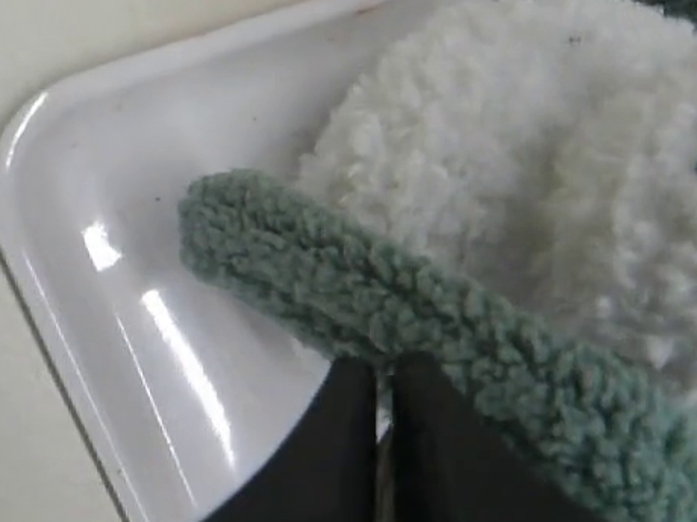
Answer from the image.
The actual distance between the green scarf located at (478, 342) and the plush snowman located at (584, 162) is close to 4.5 cm.
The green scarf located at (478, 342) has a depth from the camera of 13.0 cm.
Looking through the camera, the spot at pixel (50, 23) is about 19.7 cm away.
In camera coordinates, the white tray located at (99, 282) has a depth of 21.8 cm.
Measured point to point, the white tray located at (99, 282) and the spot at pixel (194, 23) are 8.1 cm apart.
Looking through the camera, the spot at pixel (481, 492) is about 7.6 cm away.
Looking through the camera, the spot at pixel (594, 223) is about 13.9 cm away.
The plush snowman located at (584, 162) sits 14.8 cm from the camera.
